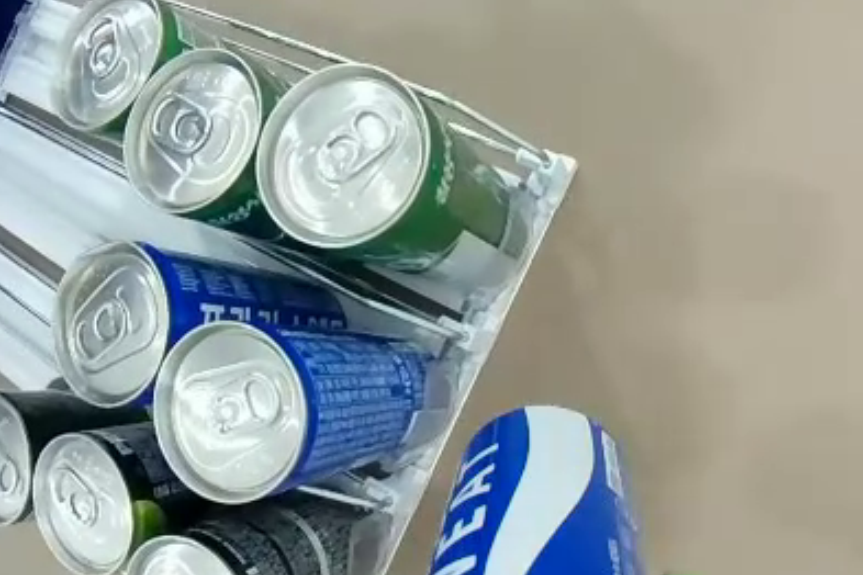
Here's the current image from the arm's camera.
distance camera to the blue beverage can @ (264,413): 8.4 in
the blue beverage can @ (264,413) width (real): 1.8 in
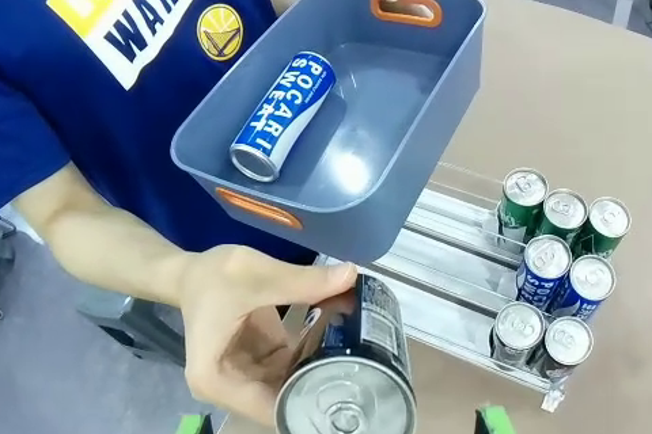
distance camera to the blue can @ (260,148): 16.3 in
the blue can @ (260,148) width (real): 1.8 in
